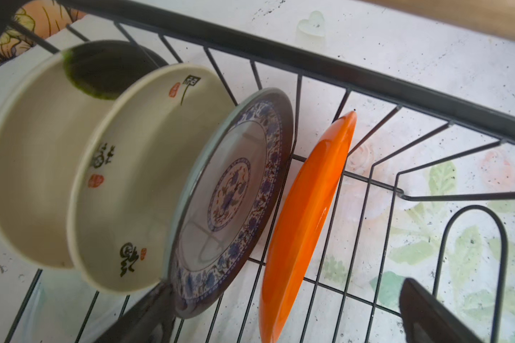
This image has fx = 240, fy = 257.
fingertip move to the orange plate located at [308, 201] - 1 cm to the right, 1 cm up and 4 cm forward
camera-to-blue-patterned plate located at [229, 198] distance - 17 cm
the blue-patterned plate located at [229, 198] left/right of gripper - left
